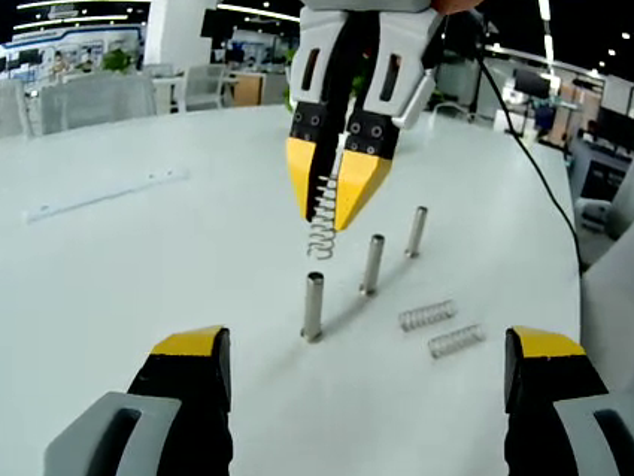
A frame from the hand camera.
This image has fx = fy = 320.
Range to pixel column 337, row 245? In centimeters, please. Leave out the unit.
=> 35.1
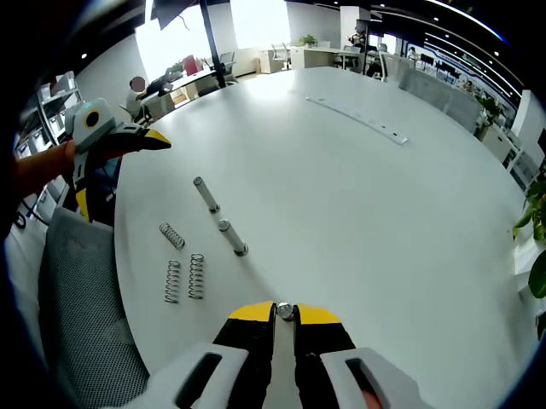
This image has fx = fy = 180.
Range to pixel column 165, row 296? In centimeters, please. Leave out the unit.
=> 17.3
